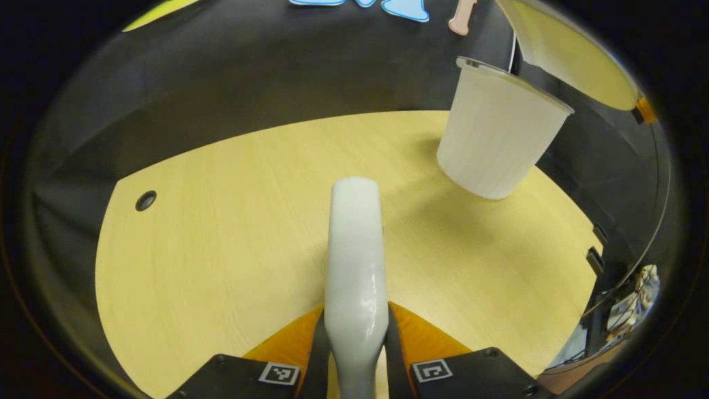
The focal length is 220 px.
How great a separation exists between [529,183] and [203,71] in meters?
0.81

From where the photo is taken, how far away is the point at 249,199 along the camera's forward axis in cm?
30.4

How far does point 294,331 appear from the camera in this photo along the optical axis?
3.91 inches

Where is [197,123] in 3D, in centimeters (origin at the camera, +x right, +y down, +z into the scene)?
(-32.0, -18.1, 33.2)

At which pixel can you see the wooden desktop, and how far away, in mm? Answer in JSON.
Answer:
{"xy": [223, 249], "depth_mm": 236}

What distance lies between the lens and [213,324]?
0.16 meters

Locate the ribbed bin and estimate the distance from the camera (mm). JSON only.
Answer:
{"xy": [496, 136], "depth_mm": 267}

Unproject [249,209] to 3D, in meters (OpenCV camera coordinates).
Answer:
(-0.154, 0.016, 0.290)

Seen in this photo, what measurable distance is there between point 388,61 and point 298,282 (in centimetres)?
57.0

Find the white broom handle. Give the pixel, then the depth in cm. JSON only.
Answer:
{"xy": [356, 249], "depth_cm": 12.9}

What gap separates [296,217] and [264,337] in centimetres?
18.3

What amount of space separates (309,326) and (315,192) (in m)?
0.25

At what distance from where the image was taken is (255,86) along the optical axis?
1.143 feet

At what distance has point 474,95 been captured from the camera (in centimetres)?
25.6

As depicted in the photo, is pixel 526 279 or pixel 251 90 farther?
pixel 251 90

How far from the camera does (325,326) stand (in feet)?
0.35

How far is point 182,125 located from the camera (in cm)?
31.1

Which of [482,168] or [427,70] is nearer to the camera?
[482,168]

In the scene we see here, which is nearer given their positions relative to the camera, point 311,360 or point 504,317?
point 311,360

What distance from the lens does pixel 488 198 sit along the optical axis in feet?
1.19
